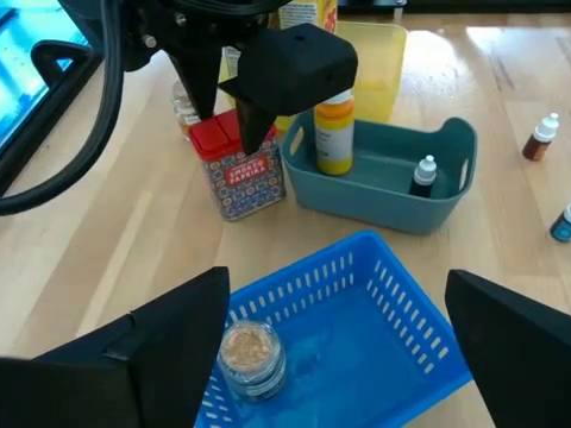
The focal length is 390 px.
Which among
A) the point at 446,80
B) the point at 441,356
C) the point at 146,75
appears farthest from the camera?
the point at 146,75

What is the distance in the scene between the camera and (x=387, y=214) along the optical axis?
31.2cm

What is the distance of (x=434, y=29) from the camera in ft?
1.745

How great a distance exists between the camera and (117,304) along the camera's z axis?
31.5cm

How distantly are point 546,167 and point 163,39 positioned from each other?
0.359 m

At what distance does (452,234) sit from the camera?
12.83 inches

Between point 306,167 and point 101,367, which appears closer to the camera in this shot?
point 101,367

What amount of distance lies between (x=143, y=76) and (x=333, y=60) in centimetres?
39.7

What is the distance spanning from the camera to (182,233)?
0.354 meters

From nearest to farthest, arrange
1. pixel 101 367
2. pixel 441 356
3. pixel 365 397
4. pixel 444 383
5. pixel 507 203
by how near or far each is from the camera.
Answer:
pixel 101 367
pixel 444 383
pixel 441 356
pixel 365 397
pixel 507 203

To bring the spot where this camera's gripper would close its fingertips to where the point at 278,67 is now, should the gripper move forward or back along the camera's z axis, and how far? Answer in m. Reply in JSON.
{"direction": "forward", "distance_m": 0.082}

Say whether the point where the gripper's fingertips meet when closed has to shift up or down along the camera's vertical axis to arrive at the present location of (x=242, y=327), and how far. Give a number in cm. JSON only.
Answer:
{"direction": "down", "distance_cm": 4.7}

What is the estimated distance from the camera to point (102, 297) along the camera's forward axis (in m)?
0.320

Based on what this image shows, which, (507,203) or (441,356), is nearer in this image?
(441,356)

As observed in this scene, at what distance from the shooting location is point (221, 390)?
0.258 m

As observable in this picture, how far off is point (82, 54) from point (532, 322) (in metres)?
0.595

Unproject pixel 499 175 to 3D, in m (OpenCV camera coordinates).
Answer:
(0.206, -0.037, 0.361)

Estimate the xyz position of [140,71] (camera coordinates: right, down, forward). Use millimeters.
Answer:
(-194, -192, 527)

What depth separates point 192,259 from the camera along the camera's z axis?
335 millimetres

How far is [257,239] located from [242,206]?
0.033m

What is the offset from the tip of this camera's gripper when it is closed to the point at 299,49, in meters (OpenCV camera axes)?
(-0.007, -0.105, 0.090)

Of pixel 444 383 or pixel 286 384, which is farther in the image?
pixel 286 384

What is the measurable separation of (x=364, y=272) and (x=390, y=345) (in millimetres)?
54

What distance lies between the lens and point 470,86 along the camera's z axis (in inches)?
17.63

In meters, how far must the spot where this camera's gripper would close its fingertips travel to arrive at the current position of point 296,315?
0.189

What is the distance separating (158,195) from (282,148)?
0.143 meters

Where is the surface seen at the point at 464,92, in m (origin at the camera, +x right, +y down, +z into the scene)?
(0.210, -0.143, 0.443)
